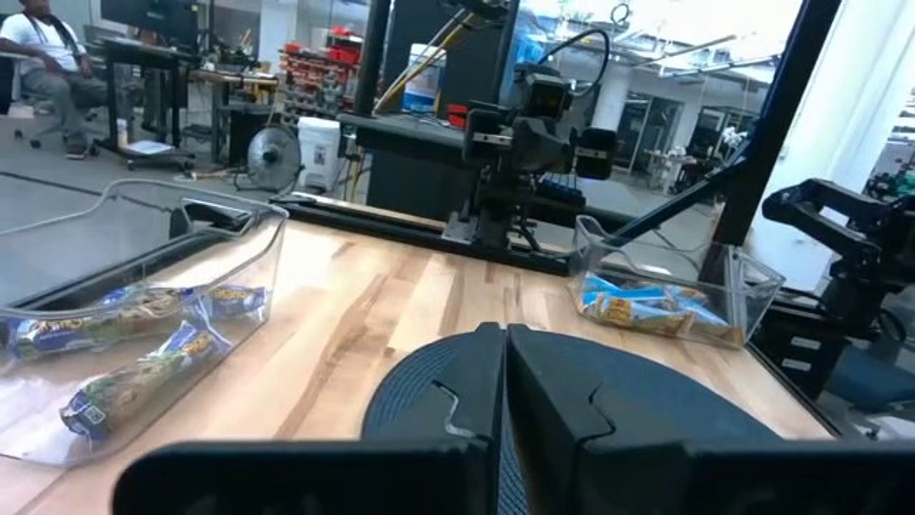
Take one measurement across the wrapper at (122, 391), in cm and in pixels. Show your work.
True size ≈ 14.0 cm
Edge pixels: (70, 430), (209, 329)
Size in the image = √((209 − 70)² + (430 − 329)²) = 172 px
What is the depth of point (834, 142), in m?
3.459
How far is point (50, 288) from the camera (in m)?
0.479
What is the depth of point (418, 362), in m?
0.535
